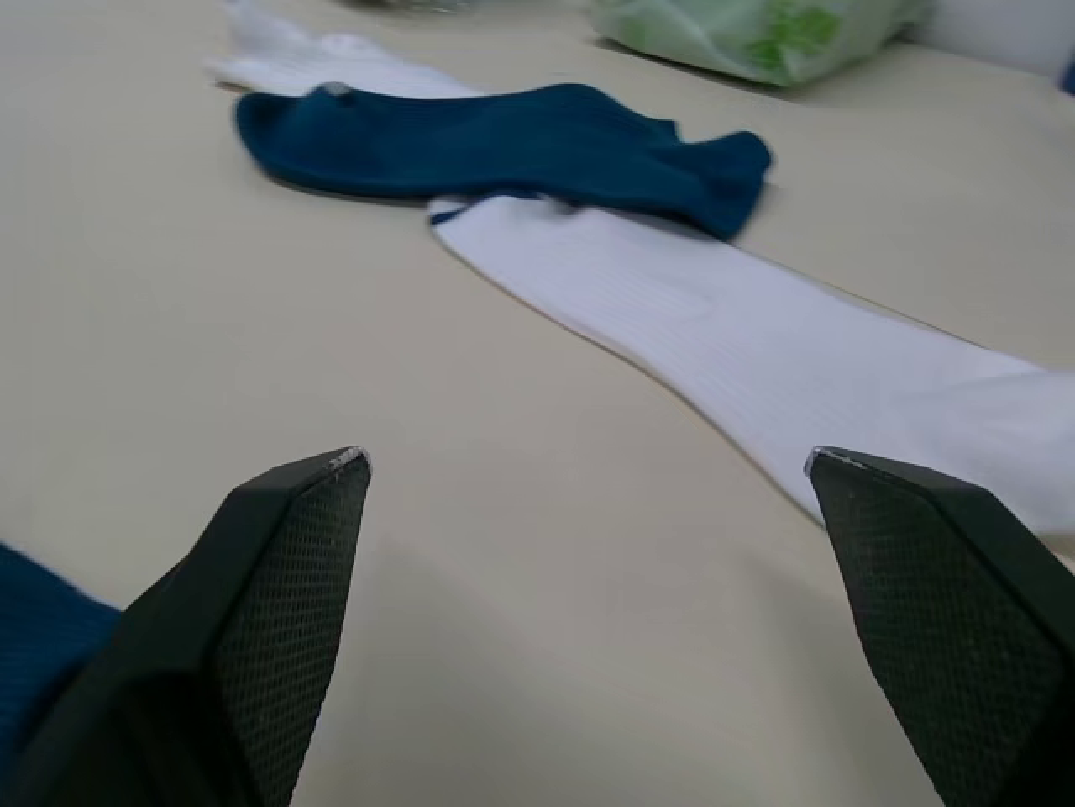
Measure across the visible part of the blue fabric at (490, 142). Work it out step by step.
Actual size ≈ 20.6 cm
Endpoints: (235, 112), (762, 174)
Size in the image = √((762 − 235)² + (174 − 112)²) = 531 px
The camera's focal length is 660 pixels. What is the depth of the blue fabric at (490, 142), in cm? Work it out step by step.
Distance = focal length × actual size ÷ size in the image = 660 × 20.6 ÷ 531 = 25.6 cm
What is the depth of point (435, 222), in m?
0.224
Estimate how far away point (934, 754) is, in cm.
7.1
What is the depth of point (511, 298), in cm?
19.9
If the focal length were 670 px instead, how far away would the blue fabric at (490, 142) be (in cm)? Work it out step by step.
Distance = focal length × actual size ÷ size in the image = 670 × 20.6 ÷ 531 = 26.0 cm
